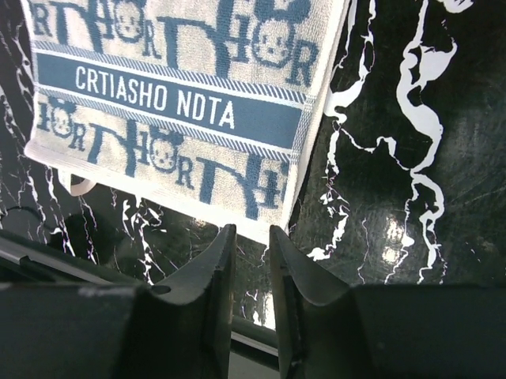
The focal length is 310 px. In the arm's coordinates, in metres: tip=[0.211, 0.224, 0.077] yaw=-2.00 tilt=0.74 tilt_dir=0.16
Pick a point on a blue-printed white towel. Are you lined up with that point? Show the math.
Blue-printed white towel: at (183, 104)
Going straight down, the gripper lands at: (295, 199)
Gap right in the image ≈ -0.085 m
Gap up in the image ≈ 0.061 m
Image right, in the arm's axes = (cos(yaw), sin(yaw)) = (cos(-2.00), sin(-2.00)) = (-0.416, -0.909)
Image up, in the arm's axes = (-sin(yaw), cos(yaw)) = (0.909, -0.416)
Move = gap right × image right + gap up × image up = -0.085 × (-0.416, -0.909) + 0.061 × (0.909, -0.416) = (0.091, 0.052) m
Goal = tip + move = (0.211, 0.224) + (0.091, 0.052) = (0.302, 0.276) m
Length of the move = √(0.091² + 0.052²) = 0.105 m
Lined up (within 0.02 m)? 0.105 ≥ 0.02, so no
